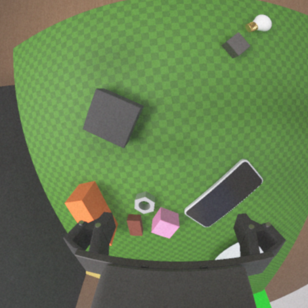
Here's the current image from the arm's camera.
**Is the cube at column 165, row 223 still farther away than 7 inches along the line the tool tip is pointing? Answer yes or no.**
no

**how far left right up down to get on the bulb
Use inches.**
right by 4.6, up by 8.1

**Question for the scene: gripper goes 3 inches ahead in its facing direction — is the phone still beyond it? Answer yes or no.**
yes

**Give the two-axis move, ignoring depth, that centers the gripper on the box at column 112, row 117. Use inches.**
left by 3.1, up by 2.7

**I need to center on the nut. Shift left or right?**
left

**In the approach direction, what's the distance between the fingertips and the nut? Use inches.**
4.8

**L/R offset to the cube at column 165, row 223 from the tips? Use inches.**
left by 0.7

